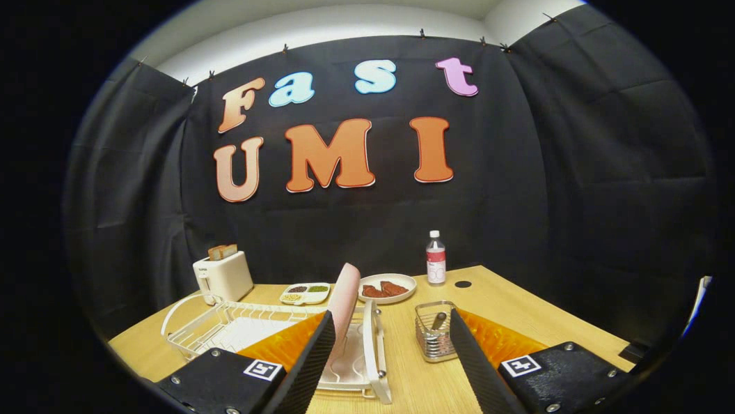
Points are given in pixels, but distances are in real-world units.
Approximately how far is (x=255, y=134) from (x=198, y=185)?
40.9 centimetres

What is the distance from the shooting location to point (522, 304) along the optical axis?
39.2cm

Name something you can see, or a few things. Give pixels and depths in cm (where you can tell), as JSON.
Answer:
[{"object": "dish rack", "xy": [216, 326], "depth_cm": 40.2}, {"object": "plate", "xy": [344, 299]}]

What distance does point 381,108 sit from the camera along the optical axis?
859 millimetres

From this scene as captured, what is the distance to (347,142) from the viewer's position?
855 millimetres

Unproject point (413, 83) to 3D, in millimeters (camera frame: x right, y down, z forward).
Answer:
(186, -633, 859)

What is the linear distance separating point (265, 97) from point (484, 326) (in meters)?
1.20

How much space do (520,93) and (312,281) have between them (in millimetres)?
1341

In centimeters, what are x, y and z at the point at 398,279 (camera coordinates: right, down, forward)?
(10.0, 27.6, 71.6)

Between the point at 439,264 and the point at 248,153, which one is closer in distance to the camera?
the point at 439,264

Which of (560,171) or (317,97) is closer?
(560,171)

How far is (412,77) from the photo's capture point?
861mm

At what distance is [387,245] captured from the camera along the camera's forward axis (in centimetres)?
83.2

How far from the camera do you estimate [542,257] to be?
2.374ft

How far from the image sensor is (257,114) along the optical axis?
0.90 metres

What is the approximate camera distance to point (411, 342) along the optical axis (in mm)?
352

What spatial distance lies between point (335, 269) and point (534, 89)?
4.201 feet

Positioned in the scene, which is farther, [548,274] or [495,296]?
[548,274]
